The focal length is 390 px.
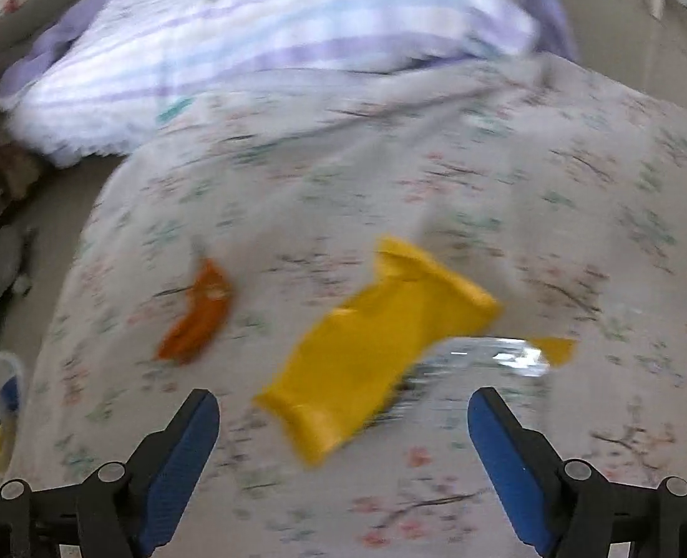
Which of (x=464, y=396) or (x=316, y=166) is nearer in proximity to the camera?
(x=464, y=396)

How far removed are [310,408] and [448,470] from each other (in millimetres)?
74

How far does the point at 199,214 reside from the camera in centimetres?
30.1

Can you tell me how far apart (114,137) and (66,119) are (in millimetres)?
249

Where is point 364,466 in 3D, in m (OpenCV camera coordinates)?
(0.010, 0.090, 0.170)

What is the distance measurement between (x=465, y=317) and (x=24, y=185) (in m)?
1.740

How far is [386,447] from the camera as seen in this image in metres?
0.173

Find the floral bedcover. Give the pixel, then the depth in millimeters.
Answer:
[654, 291], 175 millimeters

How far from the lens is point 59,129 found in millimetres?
695

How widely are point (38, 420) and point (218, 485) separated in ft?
0.692

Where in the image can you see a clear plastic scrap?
[492, 356]

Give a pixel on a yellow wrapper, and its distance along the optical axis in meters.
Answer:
(374, 347), 0.183 meters

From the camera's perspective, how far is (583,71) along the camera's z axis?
0.256 meters

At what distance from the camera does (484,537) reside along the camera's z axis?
0.138 m

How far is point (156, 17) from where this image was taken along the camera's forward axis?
17.42 inches

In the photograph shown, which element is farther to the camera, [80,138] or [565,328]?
[80,138]

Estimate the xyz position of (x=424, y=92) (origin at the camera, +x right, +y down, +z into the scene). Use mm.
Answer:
(56, -131, 243)

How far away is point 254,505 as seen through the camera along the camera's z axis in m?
0.171

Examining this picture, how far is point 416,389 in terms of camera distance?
18.5cm

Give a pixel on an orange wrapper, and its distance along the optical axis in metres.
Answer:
(199, 316), 0.227 metres

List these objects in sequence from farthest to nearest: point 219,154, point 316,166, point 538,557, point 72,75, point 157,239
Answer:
point 72,75 > point 219,154 > point 157,239 > point 316,166 > point 538,557
